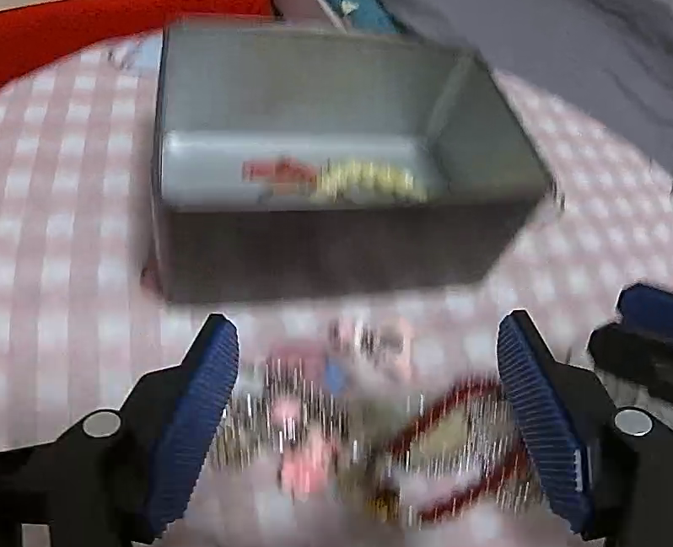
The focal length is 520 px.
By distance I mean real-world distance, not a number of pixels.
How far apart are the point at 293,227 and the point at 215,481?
0.292 feet

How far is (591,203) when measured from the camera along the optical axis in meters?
0.286

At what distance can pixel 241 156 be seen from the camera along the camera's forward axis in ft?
0.788

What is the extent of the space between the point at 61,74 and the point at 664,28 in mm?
1339

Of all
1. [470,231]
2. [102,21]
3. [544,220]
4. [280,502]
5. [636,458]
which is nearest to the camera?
[636,458]

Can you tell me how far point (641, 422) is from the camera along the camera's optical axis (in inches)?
2.93

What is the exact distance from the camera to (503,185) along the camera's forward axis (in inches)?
8.25

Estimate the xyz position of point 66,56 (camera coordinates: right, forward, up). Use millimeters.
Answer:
(-564, 898, 420)

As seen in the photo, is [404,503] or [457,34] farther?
[457,34]

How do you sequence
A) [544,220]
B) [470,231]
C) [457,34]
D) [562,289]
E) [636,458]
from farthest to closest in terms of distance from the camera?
[457,34] → [544,220] → [562,289] → [470,231] → [636,458]

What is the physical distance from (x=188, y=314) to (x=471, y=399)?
11.3 cm

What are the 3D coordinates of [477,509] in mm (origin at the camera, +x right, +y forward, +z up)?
(50, 175, -89)

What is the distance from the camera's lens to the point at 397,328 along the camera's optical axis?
0.685 ft

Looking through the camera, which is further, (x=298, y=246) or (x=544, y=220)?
(x=544, y=220)

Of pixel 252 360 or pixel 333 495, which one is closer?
pixel 333 495

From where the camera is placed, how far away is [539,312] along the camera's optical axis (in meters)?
0.231

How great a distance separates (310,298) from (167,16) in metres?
0.967

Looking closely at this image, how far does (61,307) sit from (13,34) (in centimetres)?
93.0

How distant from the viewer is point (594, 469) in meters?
0.071

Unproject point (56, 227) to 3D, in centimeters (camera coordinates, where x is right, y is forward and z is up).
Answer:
(-11.7, 19.6, 1.5)

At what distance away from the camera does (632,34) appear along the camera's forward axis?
0.951 m

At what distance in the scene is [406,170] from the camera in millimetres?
259

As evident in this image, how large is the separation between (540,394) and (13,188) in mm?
220
